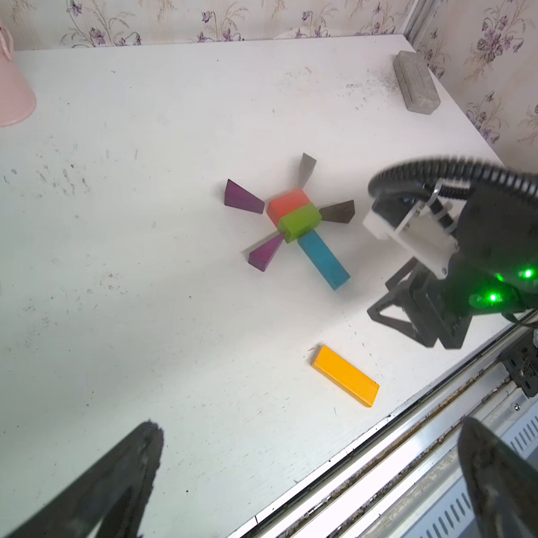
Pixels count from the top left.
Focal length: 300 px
Q1. Must the end effector translate rightward to align with the green brick? Reply YES or NO.
A1. NO

Q2. if the hand moves 71 centimetres straight ahead, does it still fall short of the blue bar at <320, 254>
Reply YES or NO.
A2. NO

Q3. how far do I still have to push forward to be even with the green brick
No need to be exact. Say it as you would aloud.
A3. thirty-six centimetres

Q4. Operator question: is the blue bar at <320, 254> to the gripper's left in this view? Reply YES or NO.
A4. NO

